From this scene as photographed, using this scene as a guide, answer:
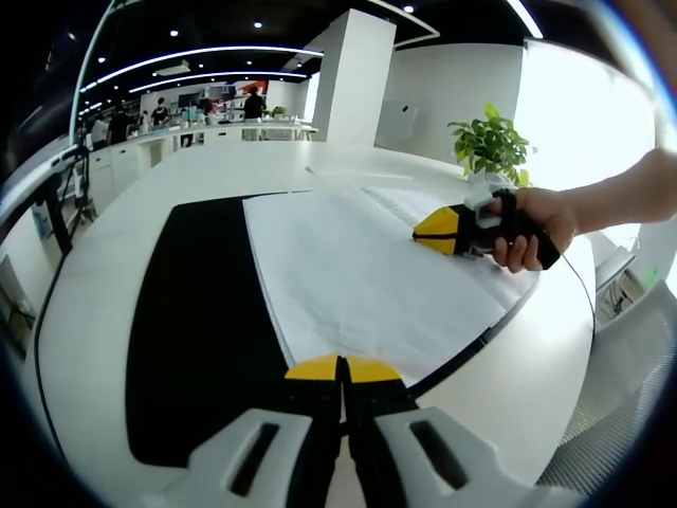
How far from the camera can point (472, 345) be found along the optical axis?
14.2 centimetres

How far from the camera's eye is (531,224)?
0.183m

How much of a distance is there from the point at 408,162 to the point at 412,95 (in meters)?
2.857

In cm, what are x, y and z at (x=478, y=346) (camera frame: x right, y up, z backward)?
(10.8, -7.3, -14.0)

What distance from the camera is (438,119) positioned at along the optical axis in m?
2.442

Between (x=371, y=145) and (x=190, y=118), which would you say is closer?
(x=371, y=145)

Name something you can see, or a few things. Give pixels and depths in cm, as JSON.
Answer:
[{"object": "blank page", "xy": [349, 265], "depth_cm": 19.8}]

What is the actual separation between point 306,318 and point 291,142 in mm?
921

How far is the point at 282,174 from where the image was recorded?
0.427 meters

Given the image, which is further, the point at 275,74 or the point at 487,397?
the point at 275,74

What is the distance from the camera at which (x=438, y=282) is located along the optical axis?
18.9 cm

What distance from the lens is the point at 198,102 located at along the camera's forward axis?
11.465 ft

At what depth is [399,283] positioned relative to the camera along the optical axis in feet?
0.602

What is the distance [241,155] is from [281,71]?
22.606 ft

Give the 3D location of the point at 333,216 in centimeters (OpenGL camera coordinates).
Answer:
(-1.0, 4.6, -27.2)

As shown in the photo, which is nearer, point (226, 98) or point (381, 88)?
point (381, 88)

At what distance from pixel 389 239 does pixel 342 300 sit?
0.106 m

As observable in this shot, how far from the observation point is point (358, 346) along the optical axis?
0.130m
